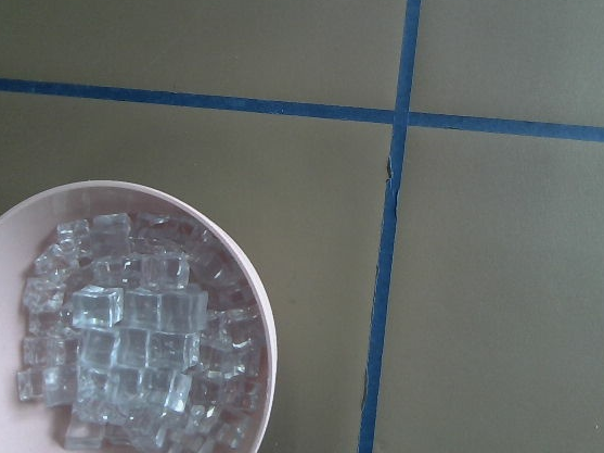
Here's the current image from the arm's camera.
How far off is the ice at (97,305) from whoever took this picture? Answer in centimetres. 31.7 centimetres
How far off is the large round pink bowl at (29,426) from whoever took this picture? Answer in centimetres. 32.6 centimetres
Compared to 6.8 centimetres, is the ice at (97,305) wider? no
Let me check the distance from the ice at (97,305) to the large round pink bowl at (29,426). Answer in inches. 3.8 inches
